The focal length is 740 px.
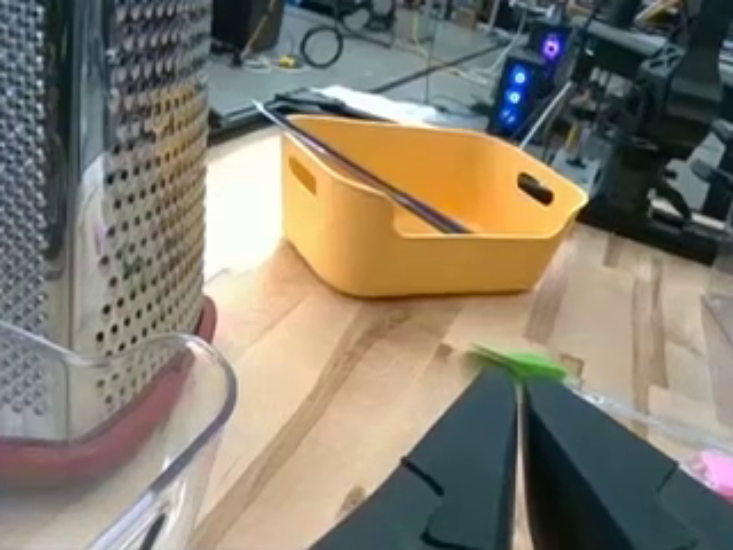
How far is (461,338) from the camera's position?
1.572 ft

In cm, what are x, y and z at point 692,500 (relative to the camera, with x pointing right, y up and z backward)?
(3.0, -2.1, -6.5)

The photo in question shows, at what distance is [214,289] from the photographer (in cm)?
47.8

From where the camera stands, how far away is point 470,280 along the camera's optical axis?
1.684ft

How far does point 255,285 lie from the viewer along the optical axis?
0.490m

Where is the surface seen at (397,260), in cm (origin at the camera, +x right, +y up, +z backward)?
(2.1, 1.0, -48.5)

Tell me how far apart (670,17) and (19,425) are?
63.6 centimetres

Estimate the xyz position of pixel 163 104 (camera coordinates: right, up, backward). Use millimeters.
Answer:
(-76, 65, -291)

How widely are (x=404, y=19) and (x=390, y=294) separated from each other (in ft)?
12.147

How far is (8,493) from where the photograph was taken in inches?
11.43

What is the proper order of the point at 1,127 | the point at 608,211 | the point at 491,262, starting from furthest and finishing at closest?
the point at 608,211 → the point at 491,262 → the point at 1,127

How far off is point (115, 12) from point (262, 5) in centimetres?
349.6

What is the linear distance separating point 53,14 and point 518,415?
0.696ft

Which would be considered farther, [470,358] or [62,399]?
[470,358]

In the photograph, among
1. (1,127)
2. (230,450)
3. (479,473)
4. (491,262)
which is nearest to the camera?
(479,473)

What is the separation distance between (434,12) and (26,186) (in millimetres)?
3890

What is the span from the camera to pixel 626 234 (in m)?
0.709

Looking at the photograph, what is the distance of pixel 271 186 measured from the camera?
0.628m

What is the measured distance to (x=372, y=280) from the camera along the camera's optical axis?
1.603 feet

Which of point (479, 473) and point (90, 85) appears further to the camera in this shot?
point (90, 85)

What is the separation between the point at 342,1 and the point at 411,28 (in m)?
0.387

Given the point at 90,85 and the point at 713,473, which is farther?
the point at 713,473

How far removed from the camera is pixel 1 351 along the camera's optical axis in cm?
27.8
